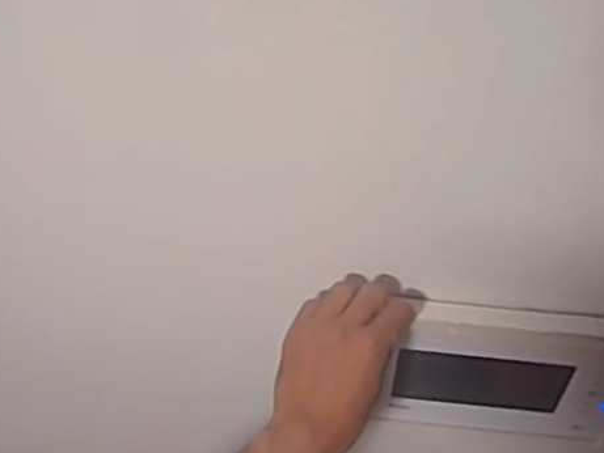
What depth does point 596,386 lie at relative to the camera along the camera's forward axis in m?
0.699

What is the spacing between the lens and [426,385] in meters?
0.749

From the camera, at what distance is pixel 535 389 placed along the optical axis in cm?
72.6

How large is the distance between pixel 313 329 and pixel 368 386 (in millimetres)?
57

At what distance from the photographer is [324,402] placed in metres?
0.576

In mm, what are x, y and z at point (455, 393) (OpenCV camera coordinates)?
(141, 153, 747)

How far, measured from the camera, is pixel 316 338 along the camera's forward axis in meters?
0.588

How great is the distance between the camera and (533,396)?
0.733 metres

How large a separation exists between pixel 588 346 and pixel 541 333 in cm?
3.9

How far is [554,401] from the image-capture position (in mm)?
729

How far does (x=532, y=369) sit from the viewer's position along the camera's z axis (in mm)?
717

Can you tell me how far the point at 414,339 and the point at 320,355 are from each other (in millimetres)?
121

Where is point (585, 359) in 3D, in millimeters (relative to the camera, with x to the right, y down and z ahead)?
(235, 110, 673)

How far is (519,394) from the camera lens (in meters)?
0.734

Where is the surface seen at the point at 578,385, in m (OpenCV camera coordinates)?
(0.240, 0.138, 0.705)
